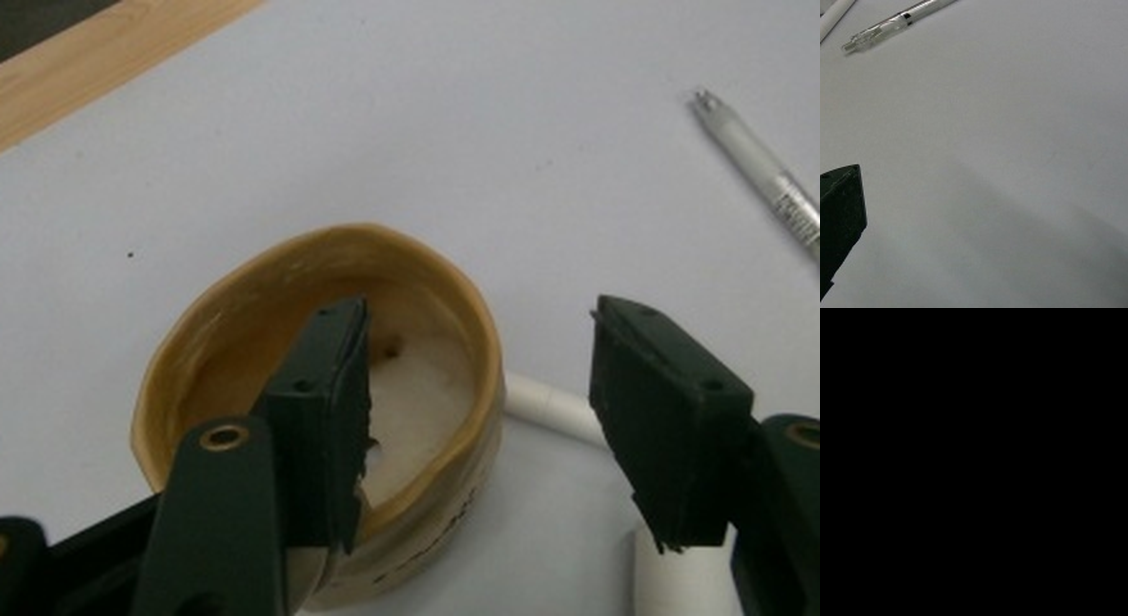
depth at pixel (188, 142)	0.253 metres.
distance pixel (478, 191) to pixel (664, 258)	0.076 metres.
pixel (664, 258) z-depth	0.205 metres.
distant one of pixel (236, 47), pixel (132, 352)	Pixel (236, 47).
depth of pixel (478, 191)	0.226 metres.
